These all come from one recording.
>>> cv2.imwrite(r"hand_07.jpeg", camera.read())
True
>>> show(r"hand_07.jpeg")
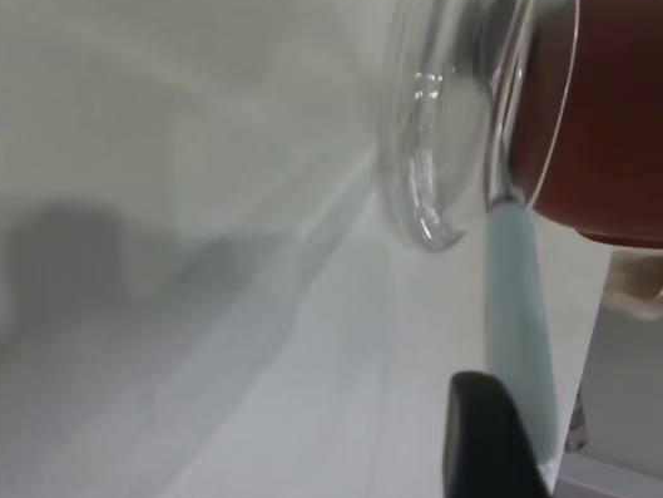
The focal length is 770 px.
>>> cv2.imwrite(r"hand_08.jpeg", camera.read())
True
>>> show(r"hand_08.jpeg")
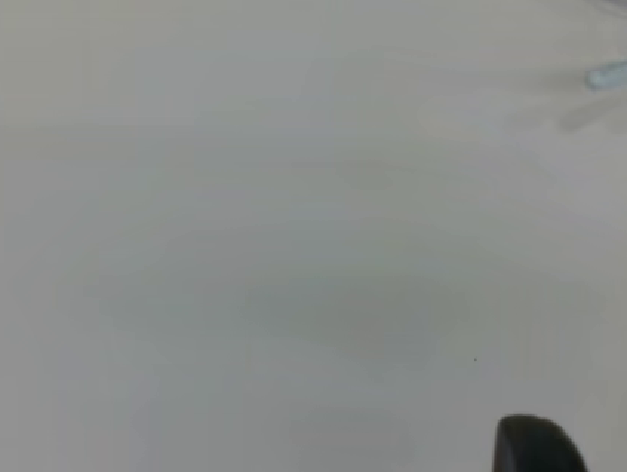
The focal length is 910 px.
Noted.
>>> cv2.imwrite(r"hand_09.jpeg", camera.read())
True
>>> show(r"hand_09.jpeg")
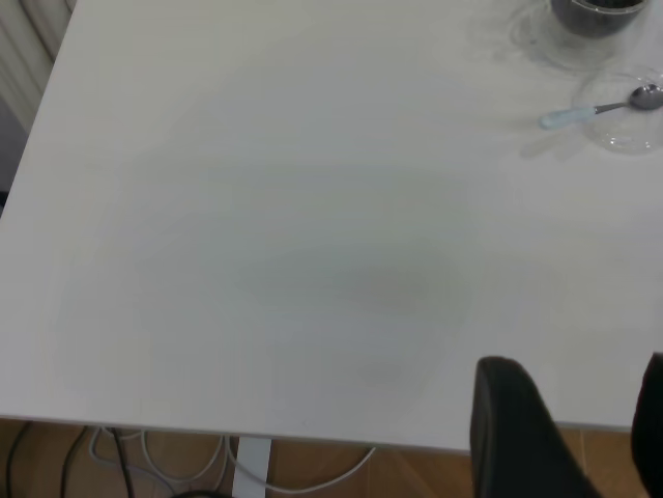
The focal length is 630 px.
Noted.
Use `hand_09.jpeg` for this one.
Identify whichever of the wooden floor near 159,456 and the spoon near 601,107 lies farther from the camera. the wooden floor
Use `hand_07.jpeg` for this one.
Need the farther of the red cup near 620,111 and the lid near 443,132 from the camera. the red cup
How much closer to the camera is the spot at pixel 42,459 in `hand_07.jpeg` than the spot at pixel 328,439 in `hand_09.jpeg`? 34.7 cm
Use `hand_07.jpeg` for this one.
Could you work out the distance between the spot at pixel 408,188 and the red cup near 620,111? about 9.4 cm
